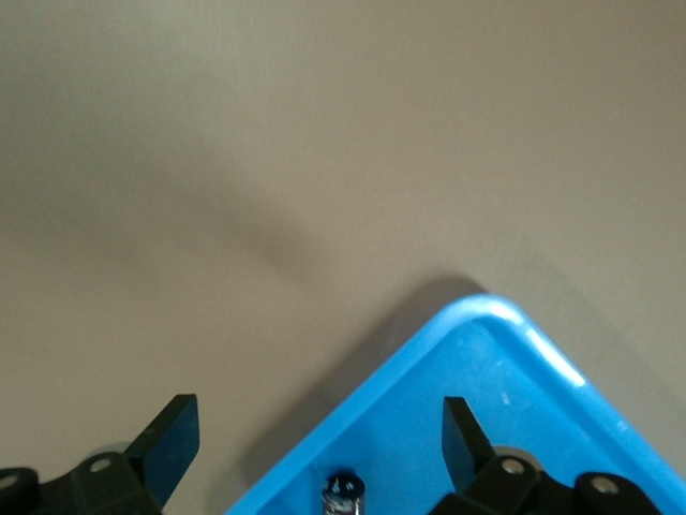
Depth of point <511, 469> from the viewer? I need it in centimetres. It's roughly 10.3 cm from the lens.
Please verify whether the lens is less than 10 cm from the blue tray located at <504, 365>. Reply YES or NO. NO
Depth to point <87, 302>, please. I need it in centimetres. Around 27.2 cm.
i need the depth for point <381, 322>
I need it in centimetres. About 28.1 cm from the camera.
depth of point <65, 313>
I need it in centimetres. Estimated at 27.3 cm.
